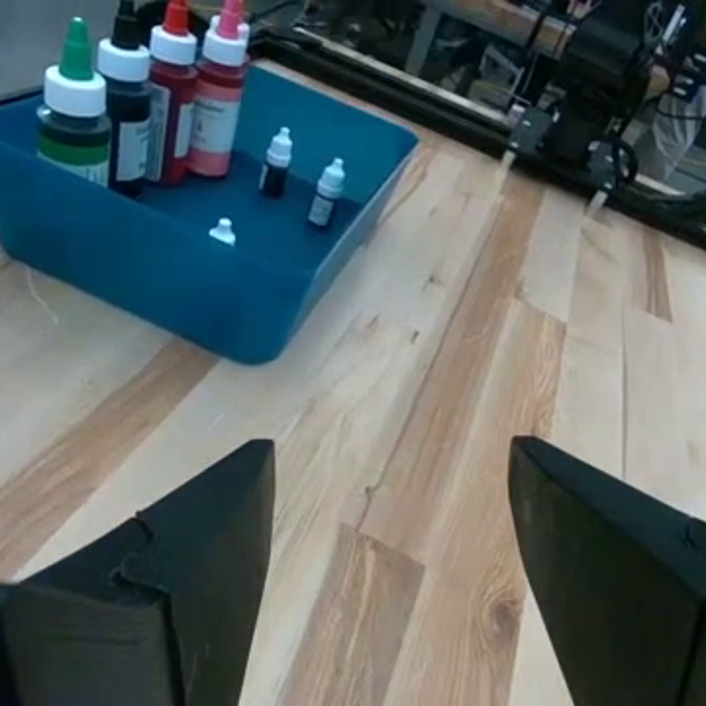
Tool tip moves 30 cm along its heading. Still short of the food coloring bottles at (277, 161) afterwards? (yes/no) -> Yes
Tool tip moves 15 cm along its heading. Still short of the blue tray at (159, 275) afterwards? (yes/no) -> Yes
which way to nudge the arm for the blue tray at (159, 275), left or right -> Left, I think.
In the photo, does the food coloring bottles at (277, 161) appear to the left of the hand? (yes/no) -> Yes
